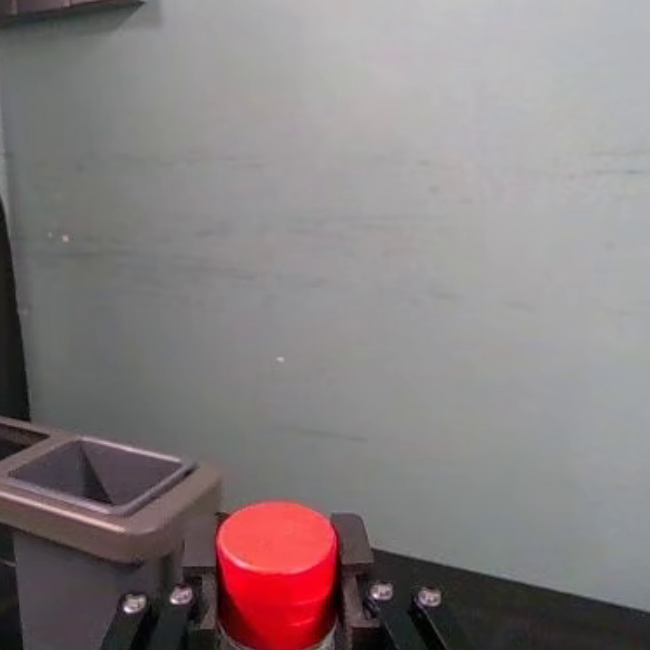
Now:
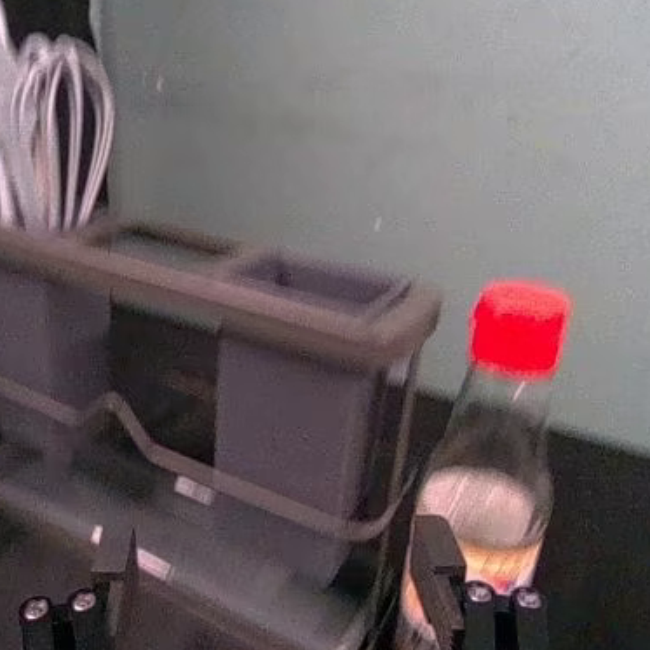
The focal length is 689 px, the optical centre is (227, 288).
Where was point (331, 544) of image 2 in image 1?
out of view
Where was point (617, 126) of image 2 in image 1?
[482, 253]
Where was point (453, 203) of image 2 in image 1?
[347, 334]
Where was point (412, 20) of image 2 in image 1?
[287, 169]
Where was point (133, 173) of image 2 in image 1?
[47, 324]
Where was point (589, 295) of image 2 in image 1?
[485, 414]
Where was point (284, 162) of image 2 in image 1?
[188, 306]
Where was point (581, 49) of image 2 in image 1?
[438, 187]
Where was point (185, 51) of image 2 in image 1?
[87, 207]
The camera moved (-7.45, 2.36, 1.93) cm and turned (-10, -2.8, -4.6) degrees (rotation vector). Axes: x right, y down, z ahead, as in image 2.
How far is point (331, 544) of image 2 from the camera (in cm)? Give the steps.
Same point in image 1: out of view, so can't triangulate
Depth by eye ≈ 27.0 cm
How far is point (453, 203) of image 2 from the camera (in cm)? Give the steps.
Same point in image 1: (347, 334)
Lens distortion: small
Without the rotation = (347, 334) rotated by (10, 2.8, 4.6) degrees = (383, 224)
Shift in x = 383 - 453 = -70 px
Pixels from centre = 383 - 227 = 156 px
Depth = (focal length * move right - pixels from centre * move ahead) / shift = (689 * (-7.45) - 156 * 1.93) / (-70) = (-5133.05 - 301.08) / (-70) = -5434.13 / (-70) = 77.6 cm
